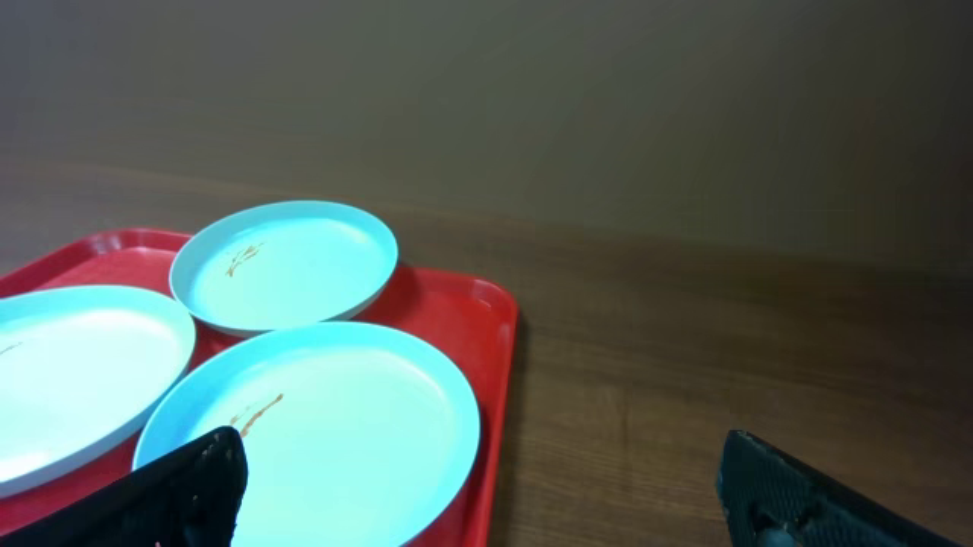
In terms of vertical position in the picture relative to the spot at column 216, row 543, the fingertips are further up.
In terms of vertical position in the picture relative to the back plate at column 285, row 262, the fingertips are further down.
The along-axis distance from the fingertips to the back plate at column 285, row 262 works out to 33.8 cm.
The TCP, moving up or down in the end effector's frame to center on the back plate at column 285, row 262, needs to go 10.7 cm down.
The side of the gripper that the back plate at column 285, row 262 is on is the left.
